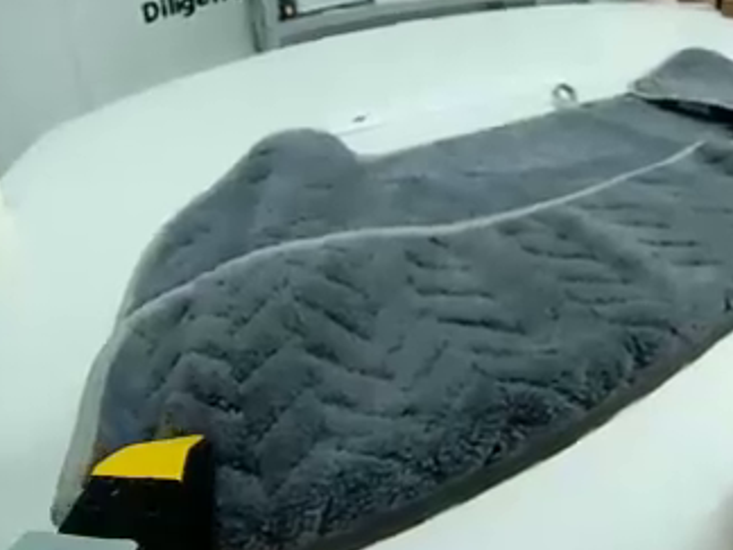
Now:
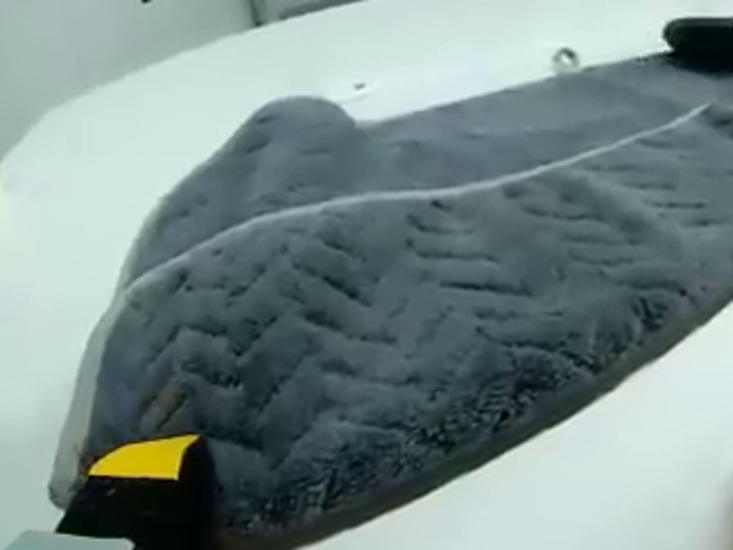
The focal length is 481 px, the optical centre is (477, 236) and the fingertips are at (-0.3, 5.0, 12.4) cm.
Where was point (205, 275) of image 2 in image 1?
[208, 304]
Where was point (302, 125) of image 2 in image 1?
[303, 158]
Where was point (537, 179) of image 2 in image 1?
[533, 217]
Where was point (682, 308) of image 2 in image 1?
[673, 346]
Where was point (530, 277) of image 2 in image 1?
[525, 315]
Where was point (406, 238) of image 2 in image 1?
[406, 275]
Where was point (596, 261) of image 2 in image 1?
[589, 300]
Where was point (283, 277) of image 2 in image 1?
[285, 309]
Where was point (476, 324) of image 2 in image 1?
[471, 360]
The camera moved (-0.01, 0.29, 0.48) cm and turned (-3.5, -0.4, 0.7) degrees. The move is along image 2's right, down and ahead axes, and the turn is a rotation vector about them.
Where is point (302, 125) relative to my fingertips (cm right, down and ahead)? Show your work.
In image 1: (303, 158)
Lens distortion: small
With the camera's turn undone = (303, 158) rotated by (3.5, 0.4, -0.7) degrees = (304, 130)
Parallax in y = 130 − 125 = 5 px, too small to triangulate
Depth by eye ≈ 23.4 cm
Right of the camera ≈ -9.1 cm
Down from the camera ≈ -5.8 cm
From the fingertips = (right, down, depth) − fingertips = (-9.1, -5.8, 23.4) − (-0.3, 5.0, 12.4) = (-8.8, -10.8, 11.0) cm
If I closed now, would that point be between the fingertips? no
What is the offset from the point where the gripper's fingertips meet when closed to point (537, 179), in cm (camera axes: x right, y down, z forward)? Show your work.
In image 1: (533, 217)
Lens distortion: small
With the camera's turn undone = (533, 217) rotated by (3.5, 0.4, -0.7) degrees = (536, 187)
Parallax in y = 187 − 179 = 8 px, too small to triangulate
Depth by eye ≈ 21.8 cm
Right of the camera = (x − centre x) × depth ÷ focal length = (537 − 477) × 21.8 ÷ 481 = 2.7 cm
Down from the camera = (y − centre y) × depth ÷ focal length = (179 − 236) × 21.8 ÷ 481 = -2.6 cm
From the fingertips = (right, down, depth) − fingertips = (2.7, -2.6, 21.8) − (-0.3, 5.0, 12.4) = (3.0, -7.6, 9.4) cm
If I closed now, would that point be between the fingertips? no
